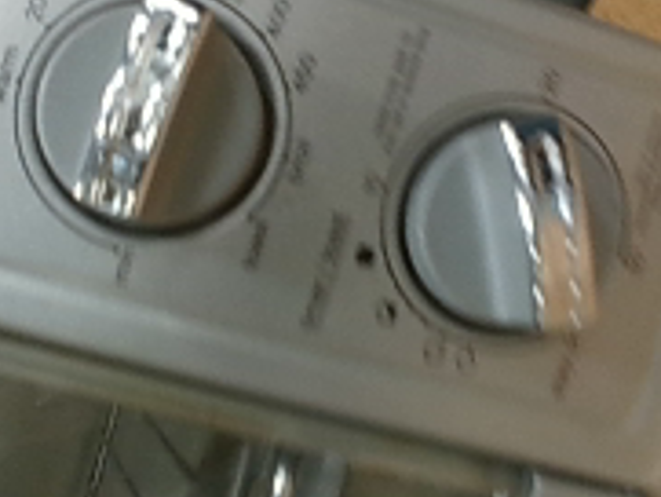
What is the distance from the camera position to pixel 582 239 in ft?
0.569

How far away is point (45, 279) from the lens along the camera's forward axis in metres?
0.178

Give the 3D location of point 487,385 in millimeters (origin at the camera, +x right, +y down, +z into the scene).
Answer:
(27, 23, 190)

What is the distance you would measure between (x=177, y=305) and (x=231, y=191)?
21 mm

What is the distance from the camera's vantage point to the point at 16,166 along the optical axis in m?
0.177

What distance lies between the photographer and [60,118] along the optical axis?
174 mm

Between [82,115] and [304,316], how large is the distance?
0.048 meters

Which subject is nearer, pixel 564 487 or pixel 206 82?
pixel 206 82

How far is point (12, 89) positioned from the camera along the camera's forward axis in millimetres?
177

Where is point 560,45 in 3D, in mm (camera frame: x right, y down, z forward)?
(38, -34, 189)

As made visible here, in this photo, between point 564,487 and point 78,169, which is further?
point 564,487

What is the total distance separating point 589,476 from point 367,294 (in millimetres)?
53

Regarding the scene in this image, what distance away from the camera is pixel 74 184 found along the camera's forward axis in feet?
0.558

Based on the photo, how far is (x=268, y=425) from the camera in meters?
0.188

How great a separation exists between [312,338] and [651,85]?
7.2 cm

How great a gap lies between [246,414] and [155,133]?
53mm

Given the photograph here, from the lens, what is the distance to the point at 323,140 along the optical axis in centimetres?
18.2

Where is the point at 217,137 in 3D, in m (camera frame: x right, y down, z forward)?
(-0.018, -0.017, 0.175)

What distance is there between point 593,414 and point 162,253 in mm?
80

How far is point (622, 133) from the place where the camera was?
19.2cm
